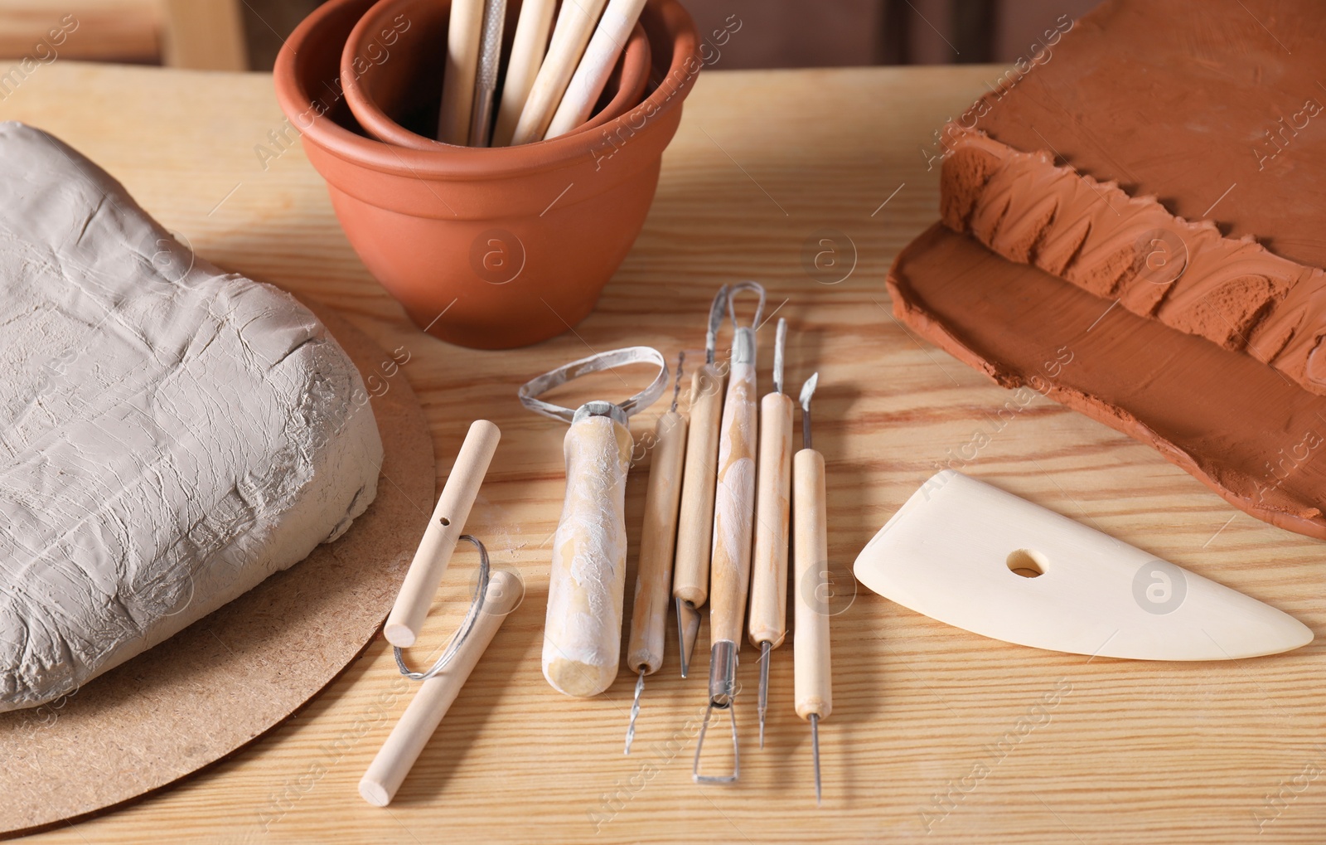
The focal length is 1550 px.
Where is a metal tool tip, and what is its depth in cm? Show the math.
Location: (815, 754)
Edges: (813, 712), (819, 805)
Apparent span = sqrt((819 - 813)**2 + (805 - 712)**2) = 93 px
Real span ~ 2.9 cm
Depth = focal length * real span / apparent span = 1550 * 2.9 / 93 = 48.3 cm
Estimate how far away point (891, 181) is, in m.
0.704
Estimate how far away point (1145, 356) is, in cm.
59.0
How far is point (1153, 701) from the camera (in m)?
0.500
